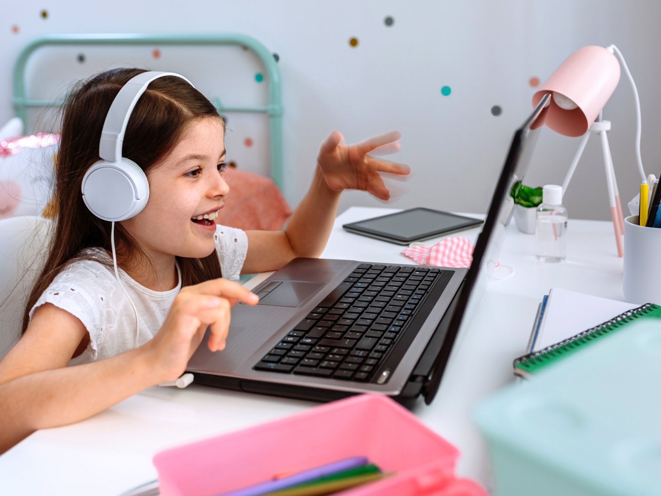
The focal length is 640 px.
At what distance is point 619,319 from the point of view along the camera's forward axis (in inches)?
27.1

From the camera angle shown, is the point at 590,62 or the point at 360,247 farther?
the point at 360,247

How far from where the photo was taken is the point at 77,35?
2173 mm

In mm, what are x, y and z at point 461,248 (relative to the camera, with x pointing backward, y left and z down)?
(-1151, -235, 0)

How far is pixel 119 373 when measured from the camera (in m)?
0.60

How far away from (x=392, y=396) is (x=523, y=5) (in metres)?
1.46

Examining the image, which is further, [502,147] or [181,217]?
[502,147]

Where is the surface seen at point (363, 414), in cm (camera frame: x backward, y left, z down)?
(-46, -2, 12)

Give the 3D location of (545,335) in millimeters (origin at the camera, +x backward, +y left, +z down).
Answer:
(-662, -222, 90)

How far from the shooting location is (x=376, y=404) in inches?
18.1

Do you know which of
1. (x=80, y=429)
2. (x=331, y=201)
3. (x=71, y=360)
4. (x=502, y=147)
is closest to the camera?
(x=80, y=429)

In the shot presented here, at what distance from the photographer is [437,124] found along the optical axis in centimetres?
190

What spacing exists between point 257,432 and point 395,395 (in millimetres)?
169

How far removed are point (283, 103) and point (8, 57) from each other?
3.56 ft

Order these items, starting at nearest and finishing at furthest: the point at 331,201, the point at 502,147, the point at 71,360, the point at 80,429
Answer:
the point at 80,429 < the point at 71,360 < the point at 331,201 < the point at 502,147

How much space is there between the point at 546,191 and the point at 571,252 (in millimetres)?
115

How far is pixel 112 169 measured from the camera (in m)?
0.77

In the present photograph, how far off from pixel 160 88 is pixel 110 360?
42 centimetres

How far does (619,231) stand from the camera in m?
1.09

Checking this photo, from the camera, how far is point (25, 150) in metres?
2.11

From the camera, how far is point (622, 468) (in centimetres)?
26

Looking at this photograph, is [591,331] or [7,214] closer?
[591,331]

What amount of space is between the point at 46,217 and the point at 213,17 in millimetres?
1253
